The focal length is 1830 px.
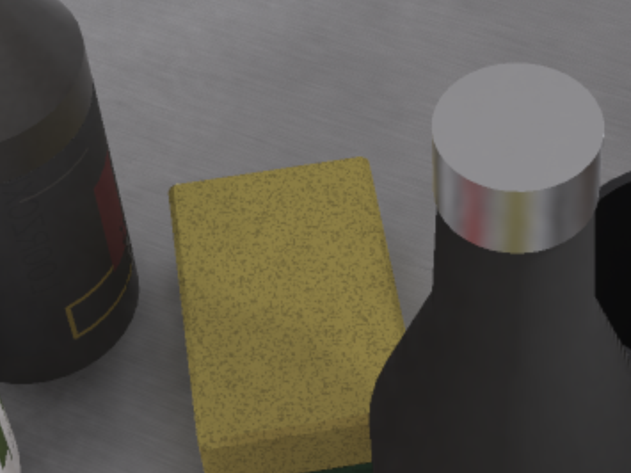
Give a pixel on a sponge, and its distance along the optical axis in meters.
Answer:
(285, 320), 0.542 meters

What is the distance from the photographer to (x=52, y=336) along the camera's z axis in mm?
555

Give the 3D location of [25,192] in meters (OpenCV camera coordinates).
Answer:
(-0.080, -0.012, 0.505)

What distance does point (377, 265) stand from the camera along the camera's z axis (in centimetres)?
55.2

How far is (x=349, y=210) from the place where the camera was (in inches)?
22.30

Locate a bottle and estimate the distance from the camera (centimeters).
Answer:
(511, 367), 34.8 centimeters

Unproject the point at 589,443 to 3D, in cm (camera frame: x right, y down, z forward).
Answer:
(5.4, 4.1, 36.4)

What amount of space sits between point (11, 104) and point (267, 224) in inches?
4.26

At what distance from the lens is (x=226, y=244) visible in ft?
1.84

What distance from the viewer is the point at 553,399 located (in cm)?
35.4

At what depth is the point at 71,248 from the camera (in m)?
0.53

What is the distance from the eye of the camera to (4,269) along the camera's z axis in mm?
526

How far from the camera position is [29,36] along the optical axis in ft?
1.60
